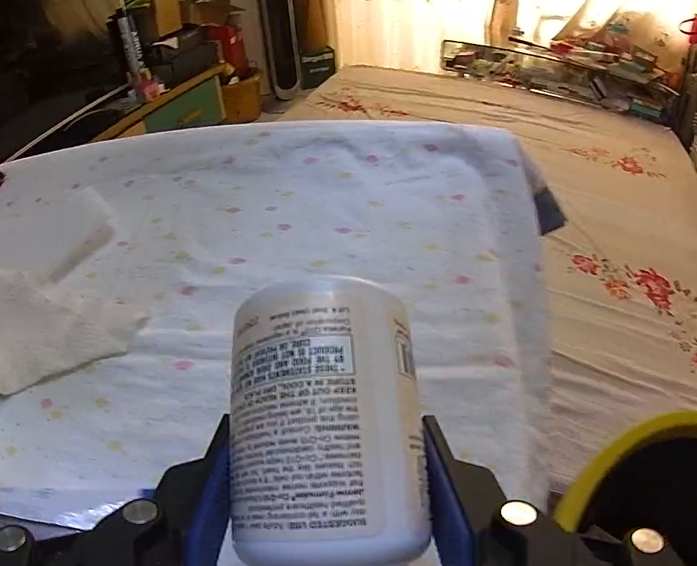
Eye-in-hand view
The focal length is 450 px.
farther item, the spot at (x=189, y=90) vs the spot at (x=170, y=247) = The spot at (x=189, y=90)
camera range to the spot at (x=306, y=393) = 8.9 cm
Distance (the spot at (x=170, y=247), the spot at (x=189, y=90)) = 178.8 cm
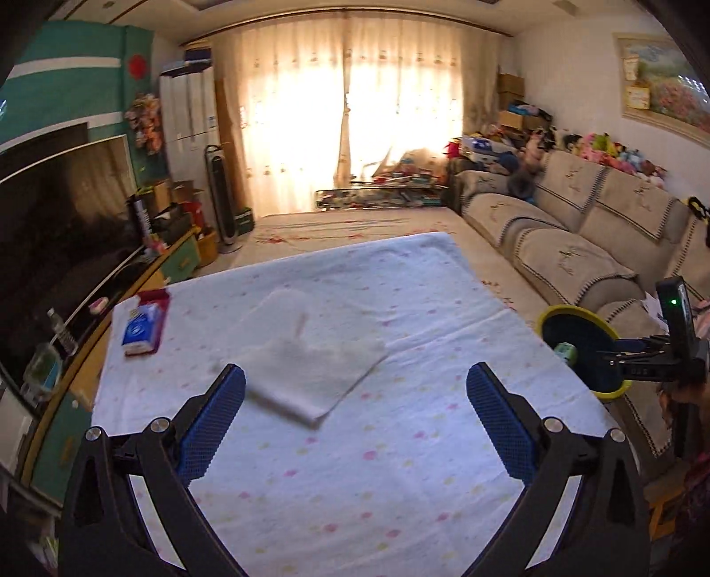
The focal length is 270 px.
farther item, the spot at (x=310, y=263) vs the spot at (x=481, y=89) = The spot at (x=481, y=89)
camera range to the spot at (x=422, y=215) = 221.1 cm
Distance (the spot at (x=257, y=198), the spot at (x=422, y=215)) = 166.4 cm
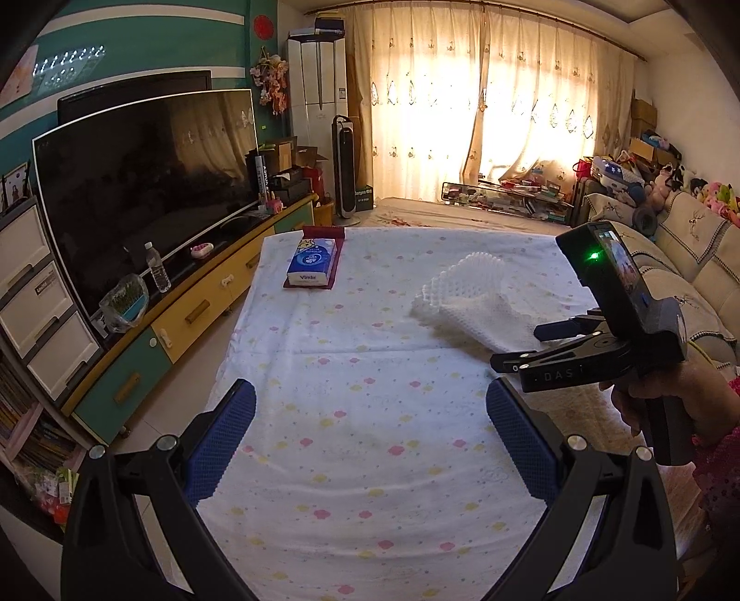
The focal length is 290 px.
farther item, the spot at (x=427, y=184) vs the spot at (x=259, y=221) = The spot at (x=427, y=184)
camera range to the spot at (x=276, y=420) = 21.4 cm
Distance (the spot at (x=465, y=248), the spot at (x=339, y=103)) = 231.3 cm
